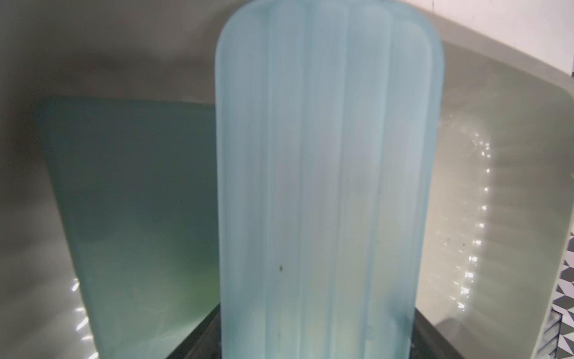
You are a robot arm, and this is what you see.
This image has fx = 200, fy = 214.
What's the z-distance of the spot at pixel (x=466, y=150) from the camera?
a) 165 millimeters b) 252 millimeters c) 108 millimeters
a) 165 millimeters
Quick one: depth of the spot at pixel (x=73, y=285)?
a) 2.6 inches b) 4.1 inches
b) 4.1 inches
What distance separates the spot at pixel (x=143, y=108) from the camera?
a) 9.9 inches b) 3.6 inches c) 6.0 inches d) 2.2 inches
b) 3.6 inches
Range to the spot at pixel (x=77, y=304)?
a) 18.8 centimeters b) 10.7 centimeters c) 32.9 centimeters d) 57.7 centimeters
b) 10.7 centimeters
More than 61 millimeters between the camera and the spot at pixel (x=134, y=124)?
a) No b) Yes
b) Yes
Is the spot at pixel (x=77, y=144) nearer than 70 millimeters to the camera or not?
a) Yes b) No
b) No
